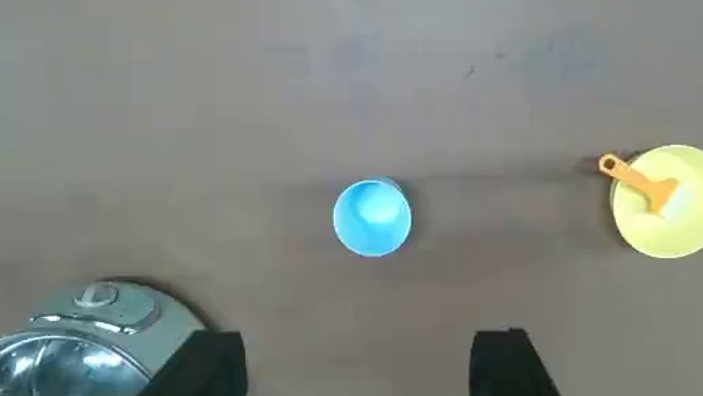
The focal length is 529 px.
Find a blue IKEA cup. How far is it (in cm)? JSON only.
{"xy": [370, 216], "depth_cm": 59.3}
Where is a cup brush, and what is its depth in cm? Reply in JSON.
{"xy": [635, 181], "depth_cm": 54.6}
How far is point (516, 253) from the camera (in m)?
0.601
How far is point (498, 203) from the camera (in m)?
0.592
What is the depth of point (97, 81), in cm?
59.1
